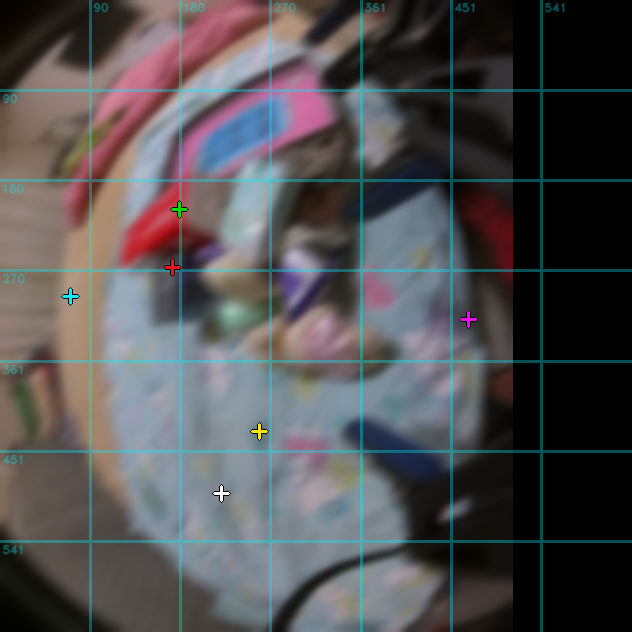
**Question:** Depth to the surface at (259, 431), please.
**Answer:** 228 mm

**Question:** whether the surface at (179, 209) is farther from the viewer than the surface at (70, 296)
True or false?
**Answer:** False

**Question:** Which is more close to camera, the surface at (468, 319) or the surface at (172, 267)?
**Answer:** The surface at (468, 319)

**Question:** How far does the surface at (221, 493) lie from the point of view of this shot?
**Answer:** 265 mm

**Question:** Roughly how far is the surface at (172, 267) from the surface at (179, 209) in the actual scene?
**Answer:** 65 mm

